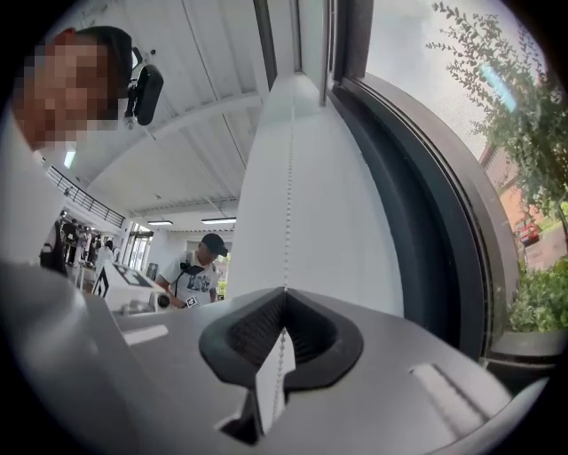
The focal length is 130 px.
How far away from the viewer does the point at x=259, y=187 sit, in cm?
That's 21.5cm.
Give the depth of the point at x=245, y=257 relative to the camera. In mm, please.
Maybe 172mm.
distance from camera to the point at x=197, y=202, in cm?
It's 294.3cm away.
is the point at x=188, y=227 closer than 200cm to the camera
no
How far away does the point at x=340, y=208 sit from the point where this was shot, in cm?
18.7cm, roughly.
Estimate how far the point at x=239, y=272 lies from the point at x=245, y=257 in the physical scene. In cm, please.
I get 2.1cm.
